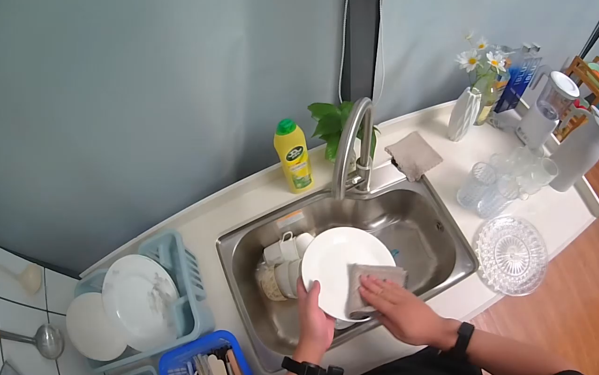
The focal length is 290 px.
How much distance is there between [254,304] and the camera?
0.830 m

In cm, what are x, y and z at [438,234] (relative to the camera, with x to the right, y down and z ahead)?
(39.6, 12.8, 75.2)

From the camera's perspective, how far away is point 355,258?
549mm

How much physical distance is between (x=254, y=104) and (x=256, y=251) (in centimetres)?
44.5

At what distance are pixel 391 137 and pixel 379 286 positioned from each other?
0.485 metres

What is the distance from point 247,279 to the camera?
84.9 centimetres

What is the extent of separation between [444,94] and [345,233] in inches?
29.96

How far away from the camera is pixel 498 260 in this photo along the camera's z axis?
0.609 metres

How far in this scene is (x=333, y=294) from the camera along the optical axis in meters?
0.502

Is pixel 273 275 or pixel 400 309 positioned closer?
pixel 400 309

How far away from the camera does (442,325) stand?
1.311ft

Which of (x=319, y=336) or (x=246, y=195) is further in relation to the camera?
(x=246, y=195)

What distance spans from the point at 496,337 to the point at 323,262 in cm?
34.7

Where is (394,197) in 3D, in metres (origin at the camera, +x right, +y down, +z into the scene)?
(0.265, 0.026, 0.778)

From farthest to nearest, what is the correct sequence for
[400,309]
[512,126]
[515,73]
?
[512,126]
[515,73]
[400,309]

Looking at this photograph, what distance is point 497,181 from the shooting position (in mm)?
588

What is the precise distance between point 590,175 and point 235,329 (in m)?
3.390

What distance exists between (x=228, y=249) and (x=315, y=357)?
1.416ft

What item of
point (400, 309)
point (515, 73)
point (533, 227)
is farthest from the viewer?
point (515, 73)

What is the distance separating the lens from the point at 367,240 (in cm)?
57.3

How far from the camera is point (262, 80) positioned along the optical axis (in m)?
0.755

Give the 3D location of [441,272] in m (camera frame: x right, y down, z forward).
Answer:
(0.415, 0.243, 0.746)
